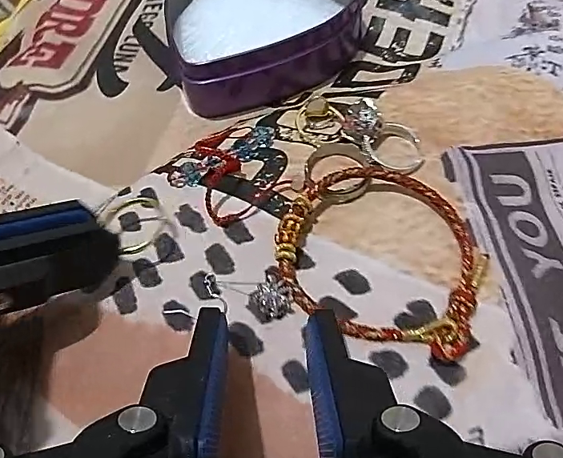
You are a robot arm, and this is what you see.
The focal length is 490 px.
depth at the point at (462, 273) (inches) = 5.5
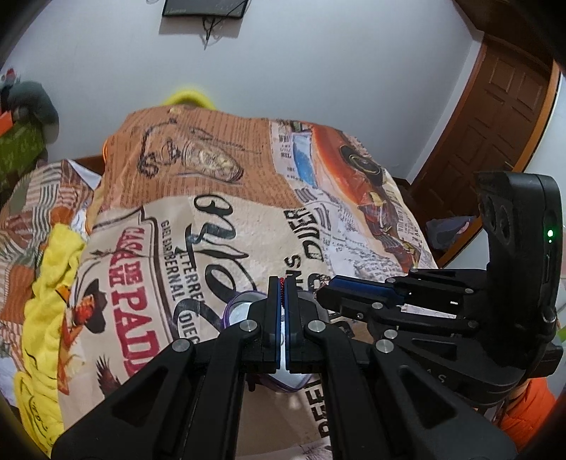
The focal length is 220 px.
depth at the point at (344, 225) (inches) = 15.5
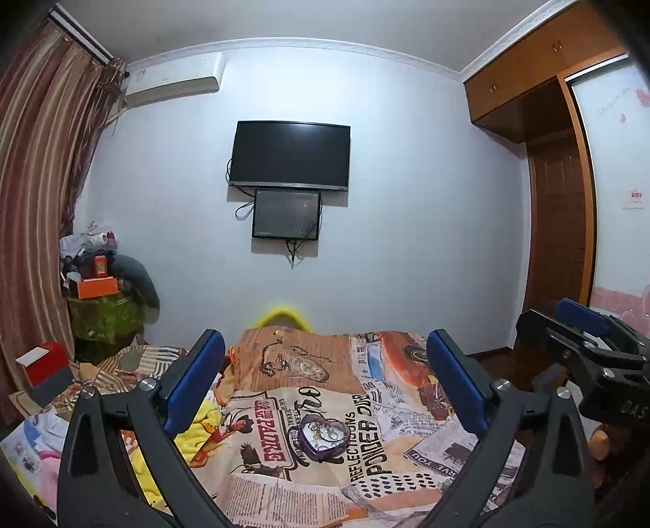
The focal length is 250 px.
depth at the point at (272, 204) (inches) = 56.9
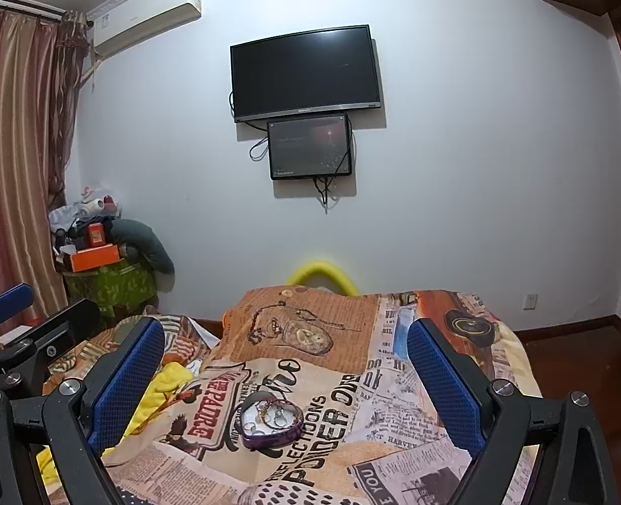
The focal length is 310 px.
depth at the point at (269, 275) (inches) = 67.3
